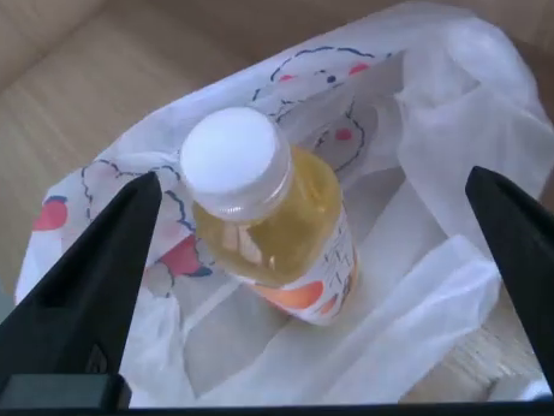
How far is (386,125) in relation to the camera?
0.30 meters

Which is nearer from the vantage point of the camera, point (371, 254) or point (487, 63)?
point (487, 63)

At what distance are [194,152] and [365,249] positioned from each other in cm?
18.0

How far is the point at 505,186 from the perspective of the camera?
0.10 meters

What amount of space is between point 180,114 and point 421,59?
159 mm

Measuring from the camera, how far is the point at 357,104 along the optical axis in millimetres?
275

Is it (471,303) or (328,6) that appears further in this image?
(328,6)

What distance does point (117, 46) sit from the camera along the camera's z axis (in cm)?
48.1

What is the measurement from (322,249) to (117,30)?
472 mm

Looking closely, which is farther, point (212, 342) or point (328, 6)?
point (328, 6)

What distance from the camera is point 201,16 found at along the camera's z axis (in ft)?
1.53

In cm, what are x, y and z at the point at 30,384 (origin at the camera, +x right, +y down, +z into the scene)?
(-3.8, 2.7, 6.1)

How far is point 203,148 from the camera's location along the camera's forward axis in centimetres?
13.0

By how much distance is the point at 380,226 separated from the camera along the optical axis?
28.1 centimetres

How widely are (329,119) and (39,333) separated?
0.24 meters

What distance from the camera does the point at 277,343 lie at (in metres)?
0.26

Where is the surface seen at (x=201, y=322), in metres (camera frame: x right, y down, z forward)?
(-0.054, 0.082, 0.285)
